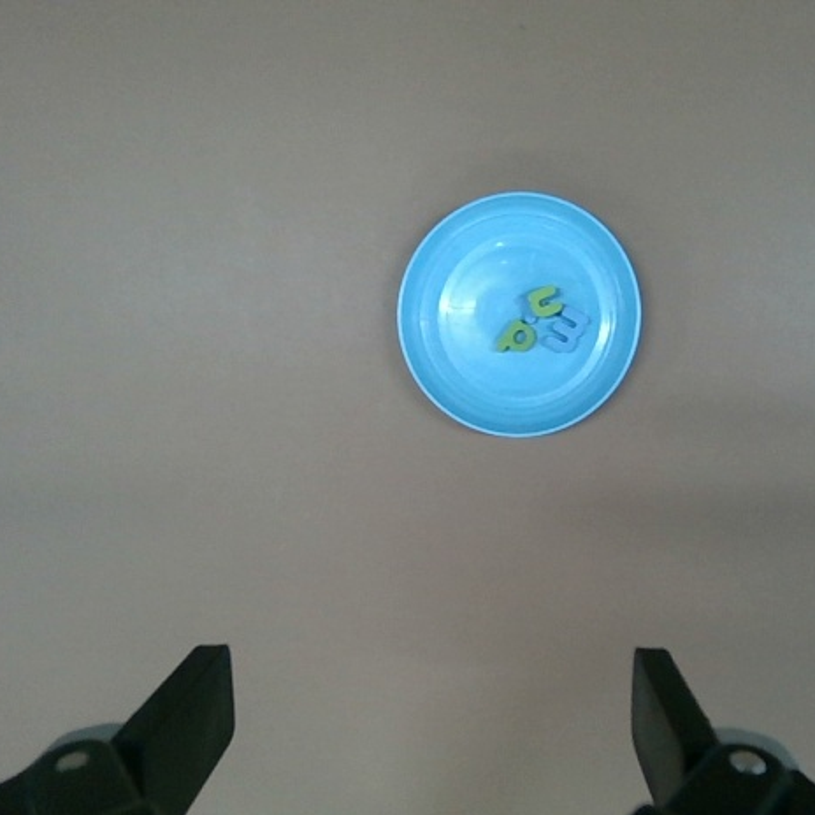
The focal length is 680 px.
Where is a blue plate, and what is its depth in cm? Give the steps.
Location: (517, 297)
Endpoints: (519, 194), (519, 436)
Span in the image = 436 - 194 = 242 px
Real span: about 19.9 cm
Distance = focal length * real span / span in the image = 680 * 19.9 / 242 = 55.9 cm
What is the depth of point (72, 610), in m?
0.64
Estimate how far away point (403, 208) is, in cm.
57.7
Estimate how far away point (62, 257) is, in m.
0.60
